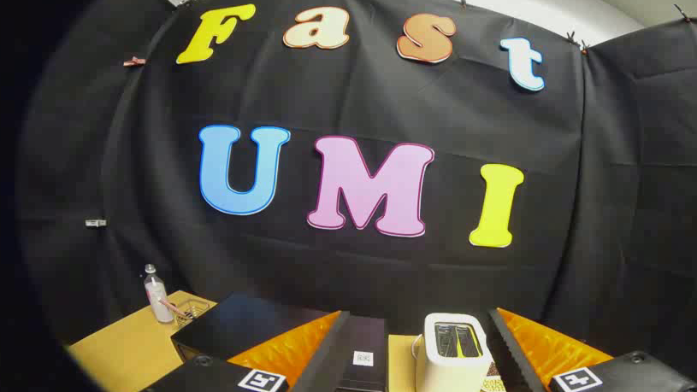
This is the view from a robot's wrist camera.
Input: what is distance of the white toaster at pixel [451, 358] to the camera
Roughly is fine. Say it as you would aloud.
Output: Three hundred sixty-two millimetres.
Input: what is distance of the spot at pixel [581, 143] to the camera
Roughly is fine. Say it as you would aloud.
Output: Seven hundred fifty-nine millimetres.
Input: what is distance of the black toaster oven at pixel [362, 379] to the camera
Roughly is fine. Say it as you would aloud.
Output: Two hundred eighty-three millimetres.
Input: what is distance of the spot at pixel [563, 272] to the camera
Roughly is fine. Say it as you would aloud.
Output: Seven hundred fifty-seven millimetres.
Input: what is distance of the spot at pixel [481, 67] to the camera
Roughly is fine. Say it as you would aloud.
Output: Seven hundred eighty-eight millimetres.
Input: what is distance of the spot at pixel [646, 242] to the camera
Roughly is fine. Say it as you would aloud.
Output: Four hundred sixty millimetres.
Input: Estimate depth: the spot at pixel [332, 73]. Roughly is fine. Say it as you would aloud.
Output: Eight hundred twenty-six millimetres.
